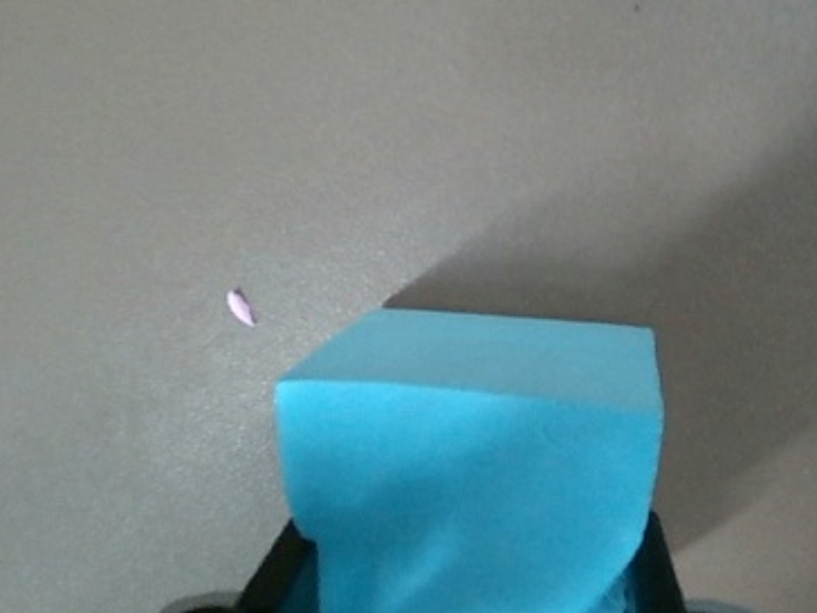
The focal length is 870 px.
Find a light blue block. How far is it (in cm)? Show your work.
Position in the image: (470, 454)
Opposite edges: (294, 517), (636, 543)
Size in the image = sqrt((636 - 294)^2 + (543 - 517)^2) = 343 px
Physical size ≈ 5.6 cm
Distance from the camera = focal length * physical size / size in the image = 870 * 5.6 / 343 = 14.2 cm
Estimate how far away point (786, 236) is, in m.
0.187
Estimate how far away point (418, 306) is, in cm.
19.6
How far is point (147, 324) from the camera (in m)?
0.203
